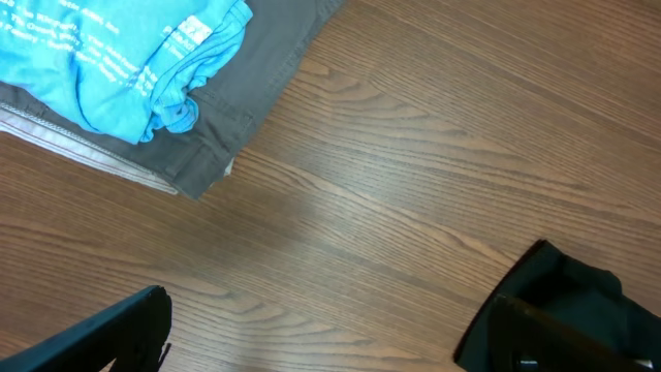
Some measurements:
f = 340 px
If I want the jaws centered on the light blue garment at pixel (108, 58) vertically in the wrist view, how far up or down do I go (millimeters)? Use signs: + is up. 47
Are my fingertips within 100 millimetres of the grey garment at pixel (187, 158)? No.
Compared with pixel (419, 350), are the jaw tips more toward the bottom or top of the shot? Top.
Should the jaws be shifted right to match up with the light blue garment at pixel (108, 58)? No.
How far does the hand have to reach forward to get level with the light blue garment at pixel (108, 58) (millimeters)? 224
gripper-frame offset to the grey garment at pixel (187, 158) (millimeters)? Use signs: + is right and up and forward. (-130, -38, 211)
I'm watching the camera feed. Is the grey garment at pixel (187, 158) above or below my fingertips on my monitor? Above.
